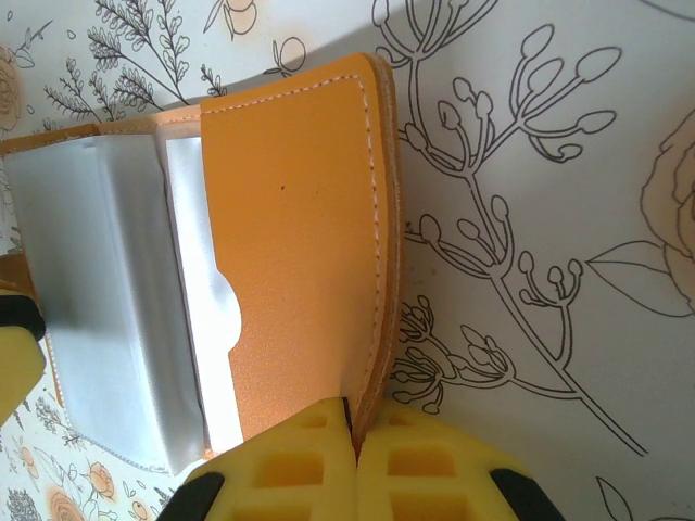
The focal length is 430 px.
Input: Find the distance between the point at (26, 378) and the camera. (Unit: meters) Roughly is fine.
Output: Estimated at 0.11 meters.
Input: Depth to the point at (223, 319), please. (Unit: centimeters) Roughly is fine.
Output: 11 centimeters from the camera.
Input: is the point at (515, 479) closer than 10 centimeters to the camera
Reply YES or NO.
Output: YES
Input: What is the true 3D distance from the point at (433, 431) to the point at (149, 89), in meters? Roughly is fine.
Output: roughly 0.11 meters
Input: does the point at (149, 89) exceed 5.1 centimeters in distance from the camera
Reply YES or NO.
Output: YES
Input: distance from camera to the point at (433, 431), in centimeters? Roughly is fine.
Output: About 7 centimeters from the camera.
